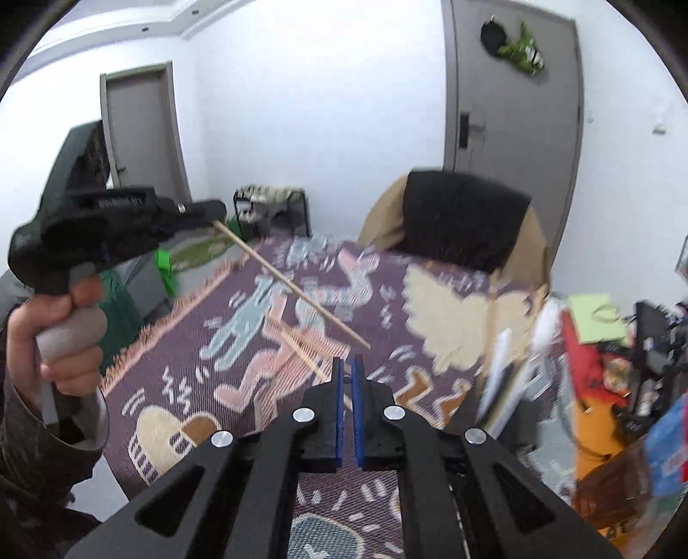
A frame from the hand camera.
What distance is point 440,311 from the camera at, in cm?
That's 42 cm.
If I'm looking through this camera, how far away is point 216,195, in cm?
Roughly 235 cm.
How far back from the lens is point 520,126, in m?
The depth is 1.03 m.
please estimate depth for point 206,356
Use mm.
It's roughly 361 mm from the lens.
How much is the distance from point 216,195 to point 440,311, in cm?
~263 cm
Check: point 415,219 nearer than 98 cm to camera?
yes
